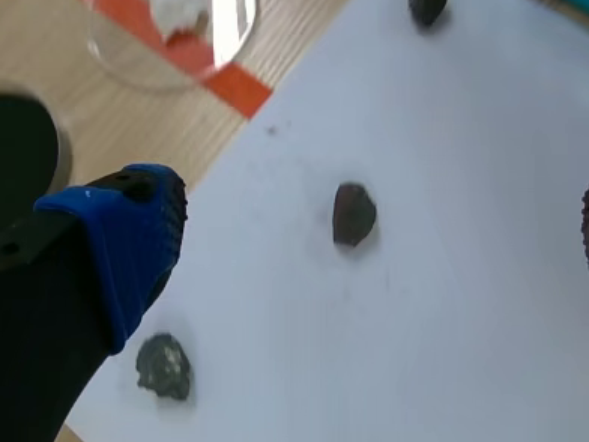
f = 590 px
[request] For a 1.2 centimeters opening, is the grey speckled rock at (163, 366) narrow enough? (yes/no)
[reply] no
